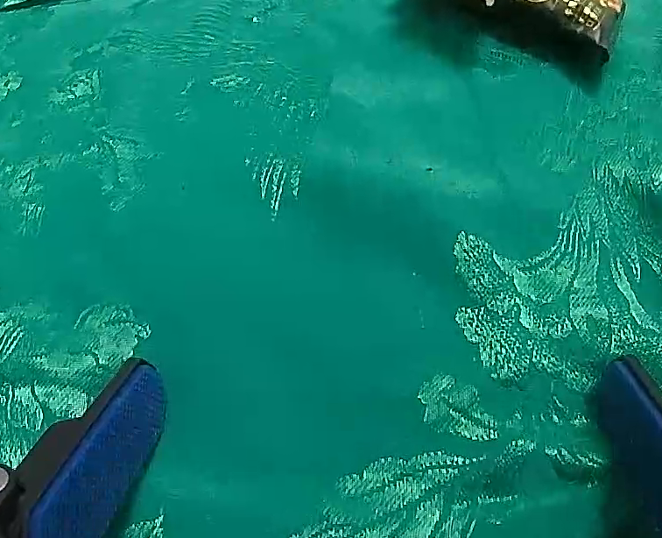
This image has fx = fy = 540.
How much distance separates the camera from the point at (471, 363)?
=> about 11.4 cm
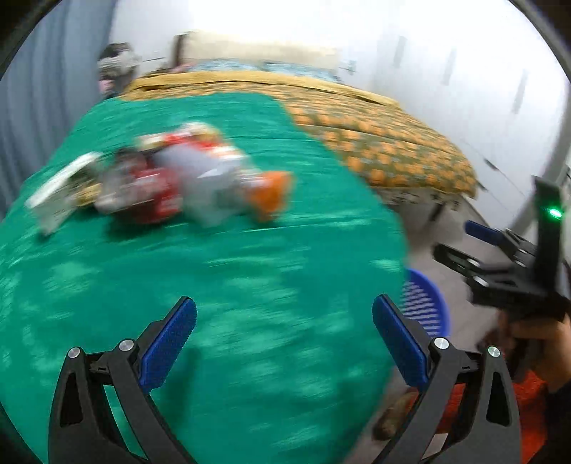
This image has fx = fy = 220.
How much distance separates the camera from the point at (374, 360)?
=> about 13.4 cm
